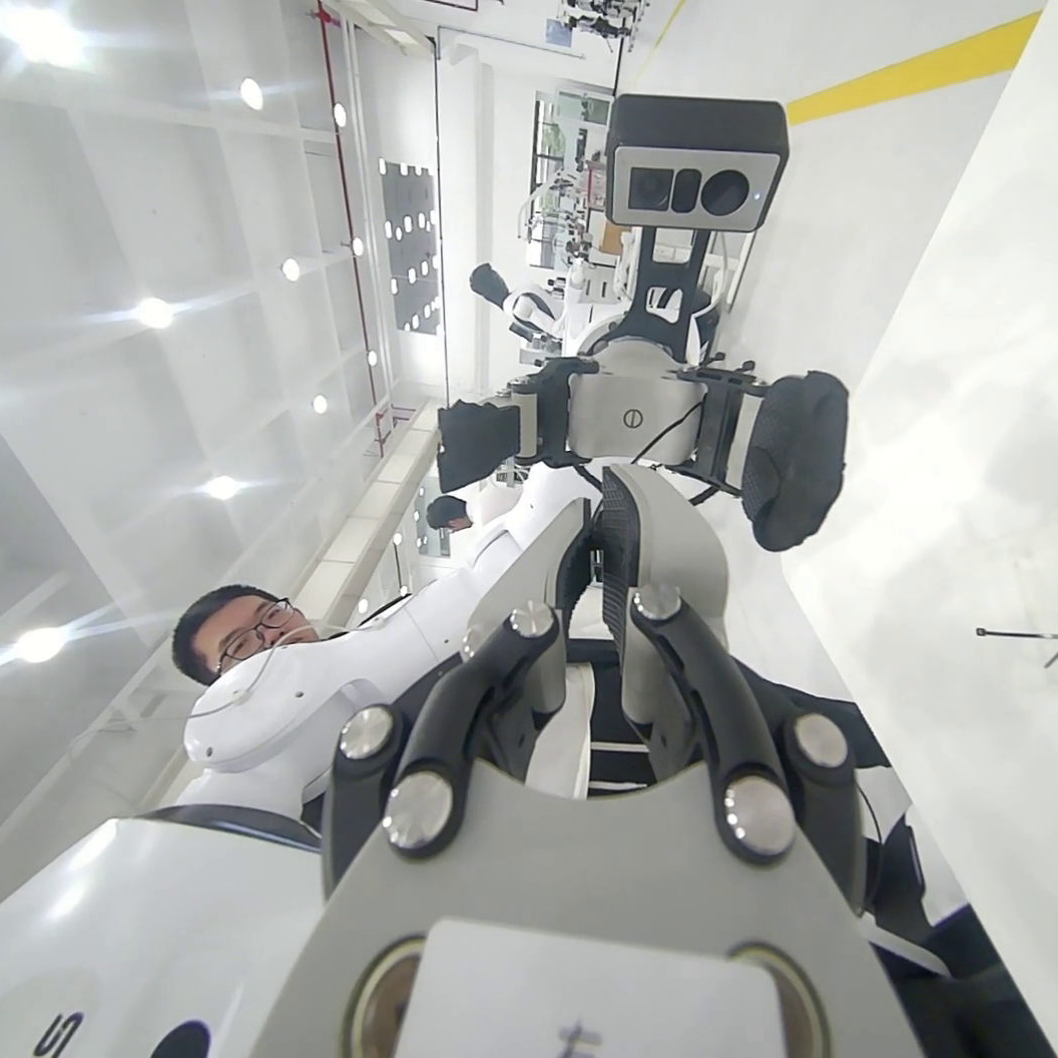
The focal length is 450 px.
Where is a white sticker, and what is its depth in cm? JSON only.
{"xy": [495, 990], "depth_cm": 4.6}
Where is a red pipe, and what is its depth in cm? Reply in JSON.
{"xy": [330, 71], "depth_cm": 523.3}
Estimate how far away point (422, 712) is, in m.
0.073
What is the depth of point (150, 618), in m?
3.831
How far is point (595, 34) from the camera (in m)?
5.461
